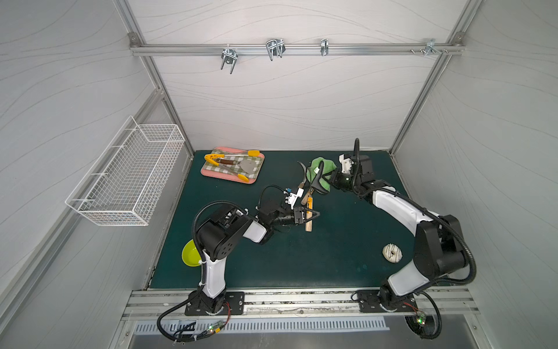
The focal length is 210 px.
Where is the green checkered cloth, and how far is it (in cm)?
(233, 163), 115.0 cm
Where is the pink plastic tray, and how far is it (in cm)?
(235, 176), 110.7 cm
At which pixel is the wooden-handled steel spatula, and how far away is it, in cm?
(247, 166), 115.0 cm
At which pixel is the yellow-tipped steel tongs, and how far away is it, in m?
(211, 158), 1.162 m
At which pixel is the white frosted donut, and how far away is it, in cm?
(391, 252), 84.6 cm
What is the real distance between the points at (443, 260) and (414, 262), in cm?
6.4
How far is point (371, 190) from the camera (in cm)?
63.3
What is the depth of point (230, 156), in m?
1.20
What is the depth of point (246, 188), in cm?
108.9
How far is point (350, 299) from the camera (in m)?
0.77
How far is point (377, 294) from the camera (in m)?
0.76
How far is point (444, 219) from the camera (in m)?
0.48
